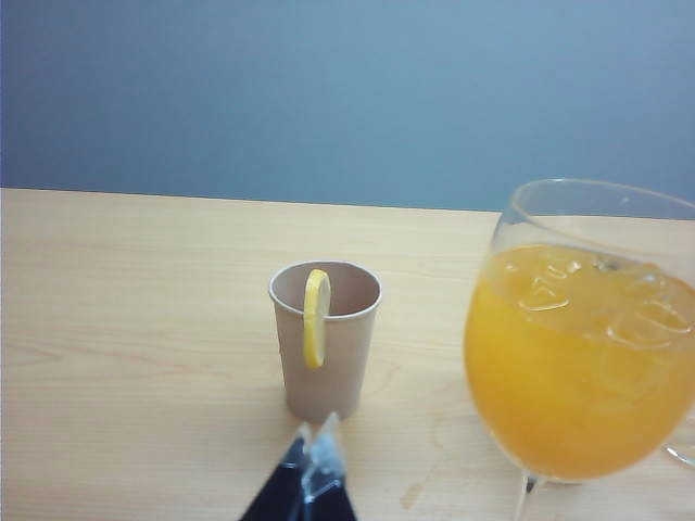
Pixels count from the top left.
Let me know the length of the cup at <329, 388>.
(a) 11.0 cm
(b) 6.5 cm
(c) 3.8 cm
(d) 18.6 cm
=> a
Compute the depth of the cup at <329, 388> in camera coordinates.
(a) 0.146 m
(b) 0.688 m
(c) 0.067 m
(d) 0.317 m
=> d
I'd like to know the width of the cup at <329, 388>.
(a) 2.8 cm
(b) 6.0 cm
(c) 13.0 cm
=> b
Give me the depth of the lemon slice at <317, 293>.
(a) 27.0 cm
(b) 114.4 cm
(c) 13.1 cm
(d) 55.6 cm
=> a
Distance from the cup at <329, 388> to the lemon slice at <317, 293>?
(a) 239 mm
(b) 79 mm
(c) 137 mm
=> b
